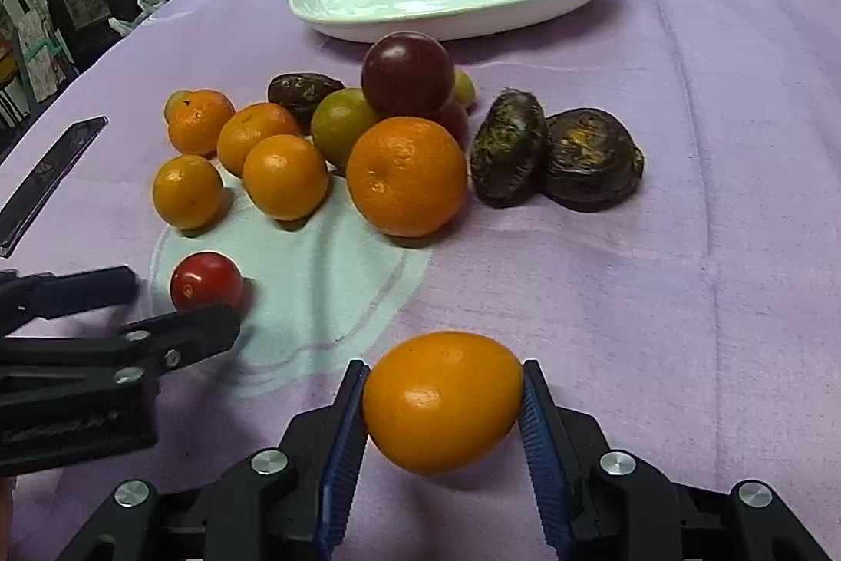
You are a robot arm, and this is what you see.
- the small orange fruit width (inches): 1.4
- dist the small orange fruit at (443, 400) to the purple tablecloth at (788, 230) (inches): 6.0
